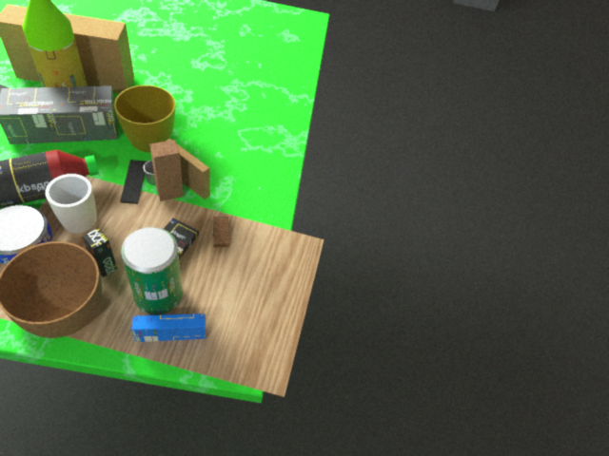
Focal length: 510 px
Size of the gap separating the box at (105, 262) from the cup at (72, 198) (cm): 5
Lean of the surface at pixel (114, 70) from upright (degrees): 0
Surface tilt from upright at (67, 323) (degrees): 3
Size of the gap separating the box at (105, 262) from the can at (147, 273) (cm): 4
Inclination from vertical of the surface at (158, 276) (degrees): 0
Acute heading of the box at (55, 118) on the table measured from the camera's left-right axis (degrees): 12
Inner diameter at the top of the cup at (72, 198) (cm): 5
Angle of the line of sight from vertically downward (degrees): 37
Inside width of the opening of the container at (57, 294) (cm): 11
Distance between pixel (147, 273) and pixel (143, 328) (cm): 9
